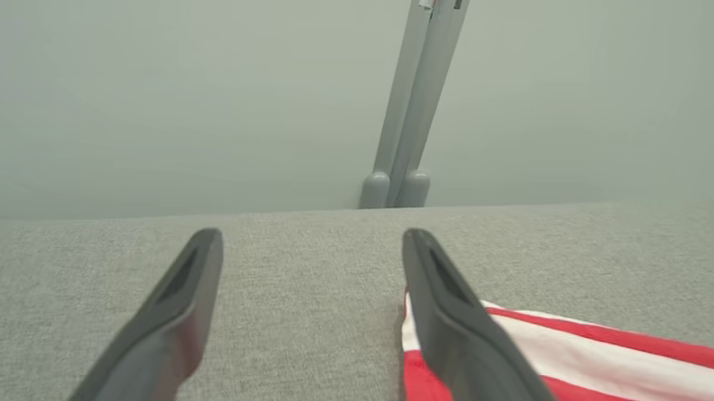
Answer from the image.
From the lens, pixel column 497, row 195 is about 769 millimetres away.
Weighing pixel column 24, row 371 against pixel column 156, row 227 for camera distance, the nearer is pixel column 24, row 371.
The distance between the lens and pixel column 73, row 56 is 452 millimetres.
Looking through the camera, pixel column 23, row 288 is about 218 millimetres away.
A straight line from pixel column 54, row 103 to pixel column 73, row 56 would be 61 millimetres long.
